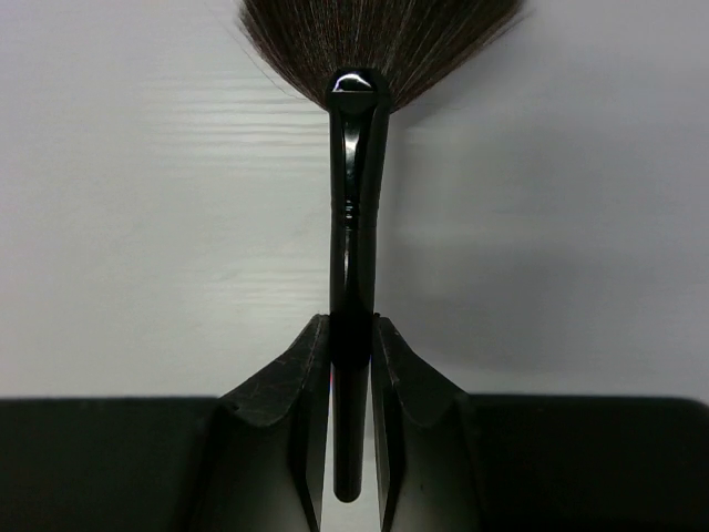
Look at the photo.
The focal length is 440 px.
### How much distance separates the camera from the spot at (452, 87)? A rough figure will do. Don't use digits.
Fifteen centimetres.

### Depth of the spot at (625, 423) from the viewer? A rough figure will do. Don't use digits.
Three centimetres.

### Does the spot at (163, 24) or the spot at (337, 149) sit farther from the camera?
The spot at (163, 24).

### Compare the spot at (493, 115) with the spot at (207, 446): which one is closer to the camera?
The spot at (207, 446).

### Please report the distance between the lens and the spot at (95, 282). A rough figure will do. Don't use digits.
Nineteen centimetres.

### Distance from the spot at (163, 24) to the spot at (207, 446)? A rough figure will do. Don't use digits.
Seventeen centimetres.

### Between the spot at (452, 87) and the spot at (337, 149), how far is it? A rough figure will do. Don't use digits.
Six centimetres.

